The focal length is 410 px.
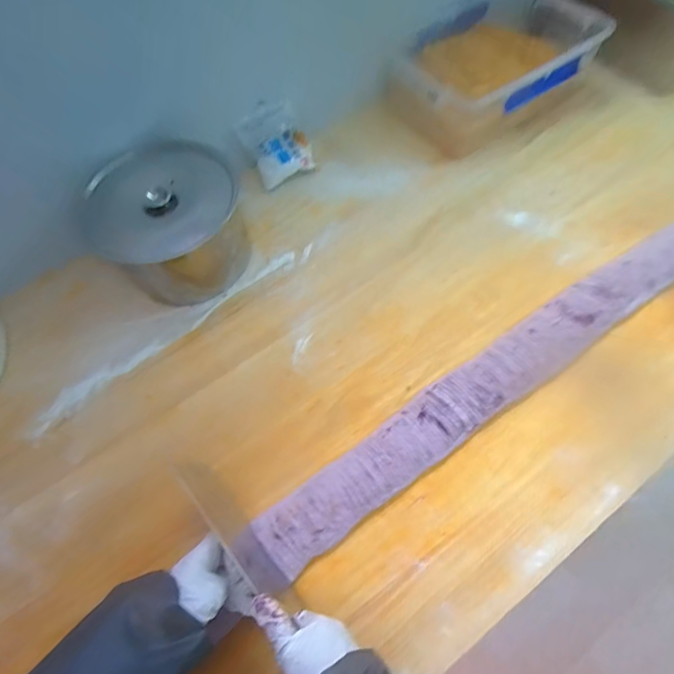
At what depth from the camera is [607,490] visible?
49.5 cm

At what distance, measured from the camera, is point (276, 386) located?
57.9 cm

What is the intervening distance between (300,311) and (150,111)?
0.34m

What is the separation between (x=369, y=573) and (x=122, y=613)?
0.843ft

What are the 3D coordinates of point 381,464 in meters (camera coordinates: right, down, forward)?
(0.054, 0.156, 0.500)

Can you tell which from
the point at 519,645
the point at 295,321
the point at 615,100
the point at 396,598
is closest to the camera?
the point at 396,598

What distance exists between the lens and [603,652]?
103.8 cm

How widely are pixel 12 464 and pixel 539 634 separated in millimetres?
1224

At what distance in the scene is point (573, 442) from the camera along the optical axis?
20.49 inches

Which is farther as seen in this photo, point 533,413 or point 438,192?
point 438,192

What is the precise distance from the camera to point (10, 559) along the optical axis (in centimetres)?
49.9

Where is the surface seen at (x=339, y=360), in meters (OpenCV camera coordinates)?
(0.004, 0.034, 0.586)

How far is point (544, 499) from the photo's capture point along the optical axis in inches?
19.50

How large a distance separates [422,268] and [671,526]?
1167 millimetres

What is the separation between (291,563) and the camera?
0.47 meters

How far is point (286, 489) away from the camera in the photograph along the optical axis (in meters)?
0.52

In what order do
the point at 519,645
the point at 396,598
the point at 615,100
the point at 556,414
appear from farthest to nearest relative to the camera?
the point at 519,645, the point at 615,100, the point at 556,414, the point at 396,598

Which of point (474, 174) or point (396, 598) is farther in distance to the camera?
point (474, 174)

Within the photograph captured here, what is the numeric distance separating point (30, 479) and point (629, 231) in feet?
3.13

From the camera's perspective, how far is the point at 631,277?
0.59 m

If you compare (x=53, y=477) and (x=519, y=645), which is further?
(x=519, y=645)

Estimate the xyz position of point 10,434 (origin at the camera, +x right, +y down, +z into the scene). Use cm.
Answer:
(-45.4, 13.6, 57.0)

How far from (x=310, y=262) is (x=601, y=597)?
46.46 inches
